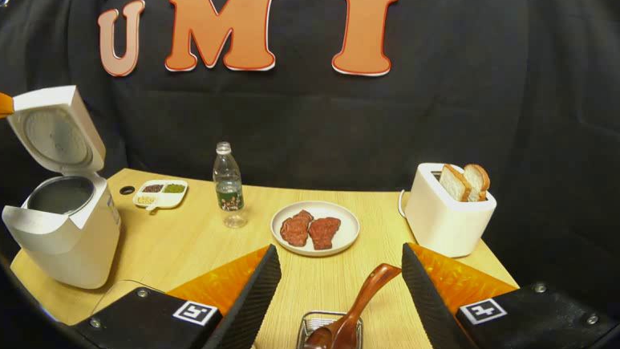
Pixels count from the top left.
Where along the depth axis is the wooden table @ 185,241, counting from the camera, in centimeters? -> 50.9 cm.
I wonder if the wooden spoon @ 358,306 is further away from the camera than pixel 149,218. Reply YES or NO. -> NO.
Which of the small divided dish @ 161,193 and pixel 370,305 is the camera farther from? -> The small divided dish @ 161,193.
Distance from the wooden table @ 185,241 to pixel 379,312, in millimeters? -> 417 mm.
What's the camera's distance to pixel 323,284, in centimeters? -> 42.0 cm.
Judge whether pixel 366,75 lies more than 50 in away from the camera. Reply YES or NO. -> NO.
